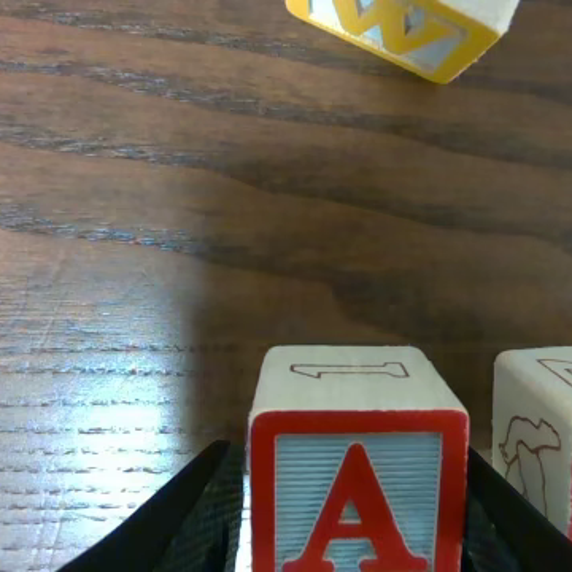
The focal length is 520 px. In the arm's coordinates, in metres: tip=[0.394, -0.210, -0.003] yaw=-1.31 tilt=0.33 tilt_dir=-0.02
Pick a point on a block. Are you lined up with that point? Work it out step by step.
Block: at (356, 417)
Going straight down, the gripper lands at: (331, 468)
Offset right in the picture ≈ 0.001 m
Offset up in the picture ≈ 0.020 m
Picture right, in the arm's axes = (cos(yaw), sin(yaw)) = (cos(-1.31), sin(-1.31)) = (0.258, -0.966)
Picture up, in the arm's axes = (-sin(yaw), cos(yaw)) = (0.966, 0.258)
Move = offset right × picture right + offset up × picture up = 0.001 × (0.258, -0.966) + 0.020 × (0.966, 0.258) = (0.020, 0.004) m
Target = tip + move = (0.394, -0.210) + (0.020, 0.004) = (0.414, -0.206) m
Distance to move = √(0.020² + 0.004²) = 0.02040 m
Lined up (within 0.02 m)? 0.02040 ≥ 0.02, so no
